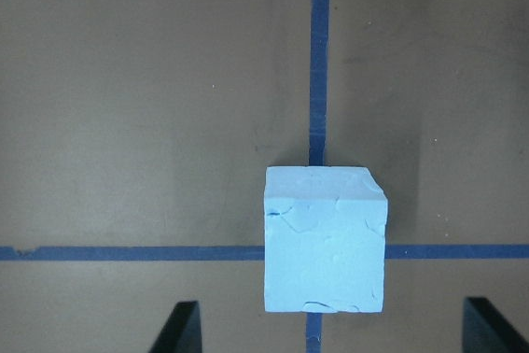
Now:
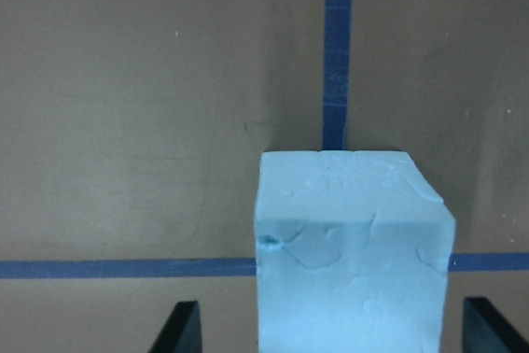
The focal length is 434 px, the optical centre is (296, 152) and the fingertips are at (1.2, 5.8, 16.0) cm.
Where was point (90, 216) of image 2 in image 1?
[143, 212]
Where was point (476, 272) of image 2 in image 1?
[422, 259]
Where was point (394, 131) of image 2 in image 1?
[358, 153]
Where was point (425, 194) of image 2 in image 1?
[373, 188]
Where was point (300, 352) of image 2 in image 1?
[292, 292]
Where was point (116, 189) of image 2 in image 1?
[163, 192]
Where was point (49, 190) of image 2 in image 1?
[115, 192]
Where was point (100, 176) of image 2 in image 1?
[152, 182]
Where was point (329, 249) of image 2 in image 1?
[310, 219]
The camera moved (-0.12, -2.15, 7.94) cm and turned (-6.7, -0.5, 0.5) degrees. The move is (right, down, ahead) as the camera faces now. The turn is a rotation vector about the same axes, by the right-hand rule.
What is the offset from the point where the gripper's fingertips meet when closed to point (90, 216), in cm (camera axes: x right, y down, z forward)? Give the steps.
In image 1: (143, 212)
Lens distortion: small
Corrected for the turn = (143, 212) rotated by (6.7, 0.5, -0.5) degrees = (149, 162)
Shift in x = 149 - 90 = 59 px
Pixels from centre = 149 - 296 = -147 px
Depth = (focal length × move right - pixels from centre × move ahead) / shift = (434 × (-0.12) - (-147) × 7.94) / 59 = (-52.08 - (-1167.18)) / 59 = 1115.1 / 59 = 18.9 cm
Right of the camera = (x - centre x) × depth / focal length = (90 - 296) × 18.9 / 434 = -9.0 cm
Down from the camera = (y - centre y) × depth / focal length = (216 - 152) × 18.9 / 434 = 2.8 cm
From the fingertips = (right, down, depth) - fingertips = (-9.0, 2.8, 18.9) - (1.2, 5.8, 16.0) = (-10.2, -3.0, 2.9) cm
If I closed now, would that point be between the fingertips? no
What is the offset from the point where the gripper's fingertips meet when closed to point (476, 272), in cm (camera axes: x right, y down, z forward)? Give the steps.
In image 1: (422, 259)
Lens distortion: small
Corrected for the turn = (422, 259) rotated by (6.7, 0.5, -0.5) degrees = (424, 206)
Shift in y = 206 - 272 = -66 px
Pixels from centre = 206 - 152 = 54 px
Depth = (focal length × move down - pixels from centre × move ahead) / shift = (434 × (-2.15) - 54 × 7.94) / (-66) = (-933.1 - 428.76) / (-66) = -1361.86 / (-66) = 20.6 cm
Right of the camera = (x - centre x) × depth / focal length = (476 - 296) × 20.6 / 434 = 8.5 cm
Down from the camera = (y - centre y) × depth / focal length = (272 - 152) × 20.6 / 434 = 5.7 cm
From the fingertips = (right, down, depth) - fingertips = (8.5, 5.7, 20.6) - (1.2, 5.8, 16.0) = (7.3, -0.1, 4.6) cm
If I closed now, would that point be between the fingertips? no
